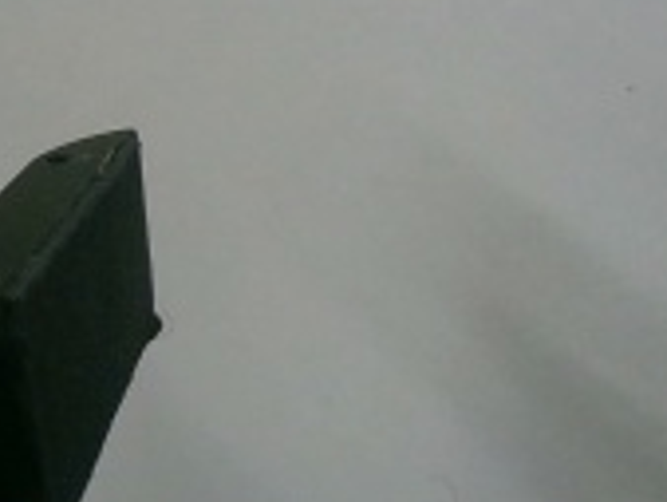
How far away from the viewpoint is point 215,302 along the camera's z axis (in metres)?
0.182

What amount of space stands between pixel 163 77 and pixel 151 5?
0.028 metres

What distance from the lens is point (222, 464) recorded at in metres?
0.164

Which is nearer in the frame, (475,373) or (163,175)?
(475,373)

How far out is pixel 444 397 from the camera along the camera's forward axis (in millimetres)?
155

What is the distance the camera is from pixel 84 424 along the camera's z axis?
0.085 metres

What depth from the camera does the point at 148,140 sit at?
211mm

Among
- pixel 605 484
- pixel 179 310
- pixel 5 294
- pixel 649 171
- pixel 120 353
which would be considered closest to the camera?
pixel 5 294

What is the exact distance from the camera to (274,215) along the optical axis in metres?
0.187

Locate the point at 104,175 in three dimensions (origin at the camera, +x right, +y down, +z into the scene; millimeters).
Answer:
(-25, -8, 93)

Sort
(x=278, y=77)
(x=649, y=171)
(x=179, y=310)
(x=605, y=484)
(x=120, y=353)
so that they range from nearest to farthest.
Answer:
(x=120, y=353), (x=605, y=484), (x=649, y=171), (x=179, y=310), (x=278, y=77)

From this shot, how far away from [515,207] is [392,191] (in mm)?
26

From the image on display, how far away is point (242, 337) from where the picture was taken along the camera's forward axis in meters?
0.176

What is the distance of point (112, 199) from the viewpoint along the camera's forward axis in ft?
0.304

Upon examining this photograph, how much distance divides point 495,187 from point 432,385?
4.2 cm

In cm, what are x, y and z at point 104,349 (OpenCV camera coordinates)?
(-2.4, 1.0, 9.1)

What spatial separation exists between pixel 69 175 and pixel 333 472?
0.277 ft

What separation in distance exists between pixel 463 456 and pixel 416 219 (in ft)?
0.162

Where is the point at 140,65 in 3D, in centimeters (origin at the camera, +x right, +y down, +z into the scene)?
(-5.1, -4.9, 22.5)

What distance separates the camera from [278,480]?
15.9cm

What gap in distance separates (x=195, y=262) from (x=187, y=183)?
0.072 feet

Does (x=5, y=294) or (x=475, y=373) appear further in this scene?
(x=475, y=373)

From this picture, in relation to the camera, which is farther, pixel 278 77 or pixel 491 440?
pixel 278 77
